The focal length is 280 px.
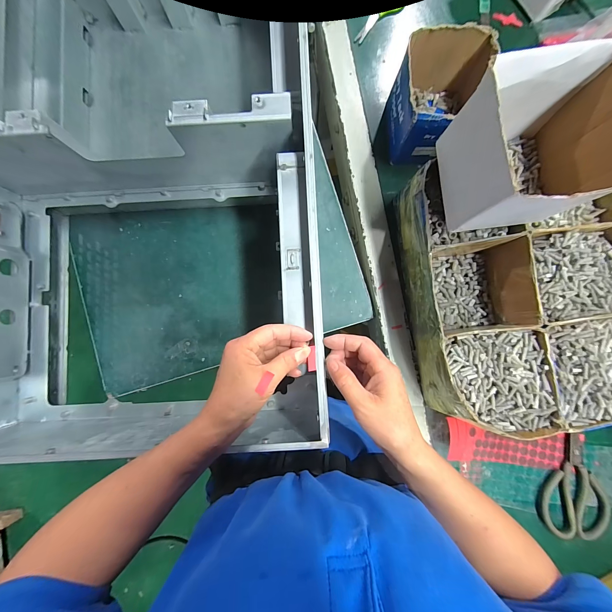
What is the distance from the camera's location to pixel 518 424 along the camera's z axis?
0.37 m

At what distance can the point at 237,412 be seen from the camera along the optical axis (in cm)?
22.6

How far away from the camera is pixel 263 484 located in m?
0.27

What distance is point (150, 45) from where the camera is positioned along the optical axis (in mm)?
541

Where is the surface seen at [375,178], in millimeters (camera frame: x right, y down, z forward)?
(125, -229, 494)

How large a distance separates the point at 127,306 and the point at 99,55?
1.632 feet

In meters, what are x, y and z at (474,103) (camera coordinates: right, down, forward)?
(0.177, -0.214, 0.290)

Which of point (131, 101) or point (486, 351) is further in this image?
point (131, 101)

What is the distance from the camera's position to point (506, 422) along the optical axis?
0.37 meters

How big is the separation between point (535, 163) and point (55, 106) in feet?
2.53

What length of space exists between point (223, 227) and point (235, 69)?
0.31 metres

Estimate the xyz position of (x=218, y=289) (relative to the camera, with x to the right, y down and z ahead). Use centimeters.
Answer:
(-15.9, -3.1, 50.2)

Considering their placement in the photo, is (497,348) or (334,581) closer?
(334,581)

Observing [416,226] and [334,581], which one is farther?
[416,226]

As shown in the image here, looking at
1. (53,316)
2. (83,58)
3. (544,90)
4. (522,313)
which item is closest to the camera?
(544,90)

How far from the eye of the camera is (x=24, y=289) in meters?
0.41

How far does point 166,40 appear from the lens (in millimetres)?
540

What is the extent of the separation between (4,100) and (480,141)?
2.039ft

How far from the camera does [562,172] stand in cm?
33.3

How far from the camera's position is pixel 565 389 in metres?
0.36

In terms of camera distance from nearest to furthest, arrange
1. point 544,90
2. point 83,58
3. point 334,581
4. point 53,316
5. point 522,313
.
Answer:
point 334,581 < point 544,90 < point 522,313 < point 53,316 < point 83,58

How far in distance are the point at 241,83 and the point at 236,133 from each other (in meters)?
0.29

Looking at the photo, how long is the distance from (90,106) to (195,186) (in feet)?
1.05
